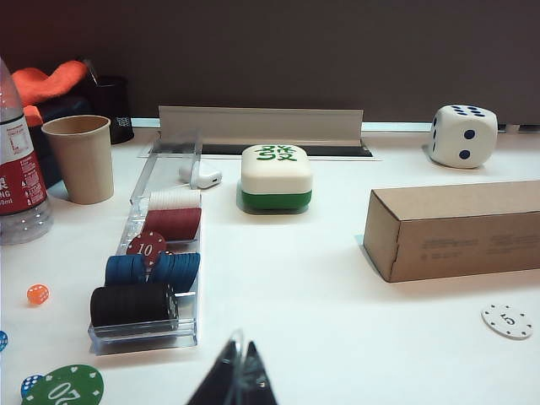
From the camera's view, does the gripper sit left or right of the paper cup?
A) right
B) left
Answer:
A) right
Judging by the photo, is the bottle more to the left or more to the right than the white chip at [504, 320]?
A) right
B) left
Answer:
B) left
which direction does the bottle need to be dragged to reach the box at [440, 231], right or left?
A) left
B) right
Answer:
B) right
